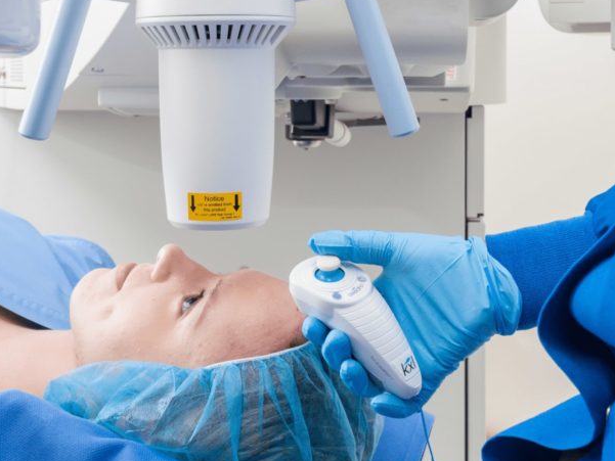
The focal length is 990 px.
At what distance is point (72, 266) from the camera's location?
166 centimetres

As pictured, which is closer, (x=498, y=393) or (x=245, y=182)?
(x=245, y=182)

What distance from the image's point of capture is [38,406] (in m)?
1.04

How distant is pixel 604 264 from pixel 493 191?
1919mm

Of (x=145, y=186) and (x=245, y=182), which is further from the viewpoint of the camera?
(x=145, y=186)

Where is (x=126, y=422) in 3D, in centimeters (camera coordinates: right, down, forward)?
(-21, 22, 113)

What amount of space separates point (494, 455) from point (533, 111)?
176cm

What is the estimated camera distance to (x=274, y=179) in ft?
6.17

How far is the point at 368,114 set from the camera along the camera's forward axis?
1717mm

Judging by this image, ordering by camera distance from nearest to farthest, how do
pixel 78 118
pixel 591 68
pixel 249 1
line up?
pixel 249 1
pixel 78 118
pixel 591 68

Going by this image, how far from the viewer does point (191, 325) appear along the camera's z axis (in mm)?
1245

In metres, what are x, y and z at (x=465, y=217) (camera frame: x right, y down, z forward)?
(0.30, -0.03, 1.90)

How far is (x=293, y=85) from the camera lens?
4.00 ft

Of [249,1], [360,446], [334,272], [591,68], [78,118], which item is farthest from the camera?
[591,68]

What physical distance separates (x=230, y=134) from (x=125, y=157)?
3.65 ft

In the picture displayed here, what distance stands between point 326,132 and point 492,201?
1326 millimetres

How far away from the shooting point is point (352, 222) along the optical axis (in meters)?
1.89

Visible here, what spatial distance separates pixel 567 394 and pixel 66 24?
7.19 feet

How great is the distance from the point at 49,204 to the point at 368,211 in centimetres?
61

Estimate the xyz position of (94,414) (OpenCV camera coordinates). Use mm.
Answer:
(-249, 215, 1155)

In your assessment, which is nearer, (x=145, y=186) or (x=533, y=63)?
(x=145, y=186)

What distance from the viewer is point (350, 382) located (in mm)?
999

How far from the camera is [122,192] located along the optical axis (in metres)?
1.88
